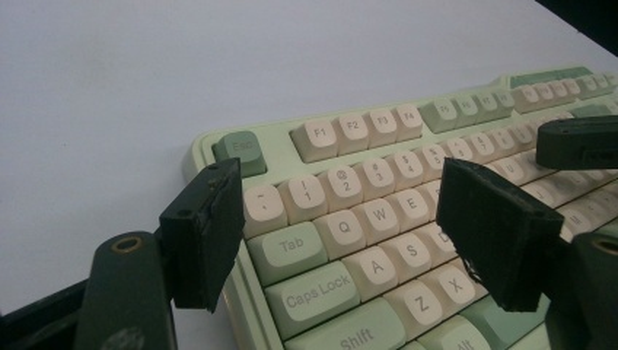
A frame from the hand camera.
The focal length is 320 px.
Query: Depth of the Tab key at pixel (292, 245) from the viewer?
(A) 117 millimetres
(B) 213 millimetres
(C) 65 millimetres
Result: (A) 117 millimetres
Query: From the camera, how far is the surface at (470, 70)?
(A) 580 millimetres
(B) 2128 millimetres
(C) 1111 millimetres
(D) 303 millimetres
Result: (D) 303 millimetres
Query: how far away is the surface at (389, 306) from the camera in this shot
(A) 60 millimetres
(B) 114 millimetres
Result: (B) 114 millimetres
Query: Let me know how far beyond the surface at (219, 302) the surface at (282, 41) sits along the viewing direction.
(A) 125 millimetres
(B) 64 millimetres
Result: (A) 125 millimetres
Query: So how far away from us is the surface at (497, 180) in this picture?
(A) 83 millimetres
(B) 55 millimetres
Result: (A) 83 millimetres
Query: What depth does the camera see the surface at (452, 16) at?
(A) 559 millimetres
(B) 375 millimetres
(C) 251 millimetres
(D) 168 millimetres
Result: (B) 375 millimetres
